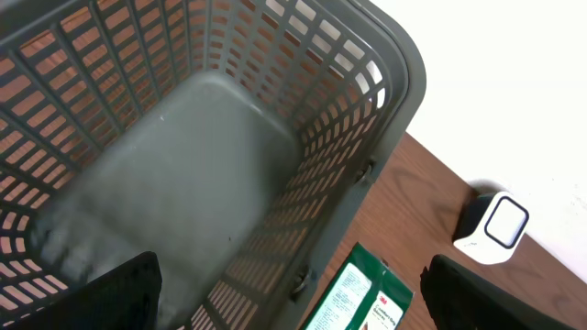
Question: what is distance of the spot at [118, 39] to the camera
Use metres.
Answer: Approx. 0.315m

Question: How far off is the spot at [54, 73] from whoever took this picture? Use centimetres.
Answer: Approx. 26.5cm

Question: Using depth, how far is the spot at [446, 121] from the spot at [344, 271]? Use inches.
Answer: Approx. 13.4in

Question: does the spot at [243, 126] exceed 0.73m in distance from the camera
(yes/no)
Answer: No

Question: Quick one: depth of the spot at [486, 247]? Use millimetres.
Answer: Approx. 548mm

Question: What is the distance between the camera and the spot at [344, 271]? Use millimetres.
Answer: Approx. 493mm

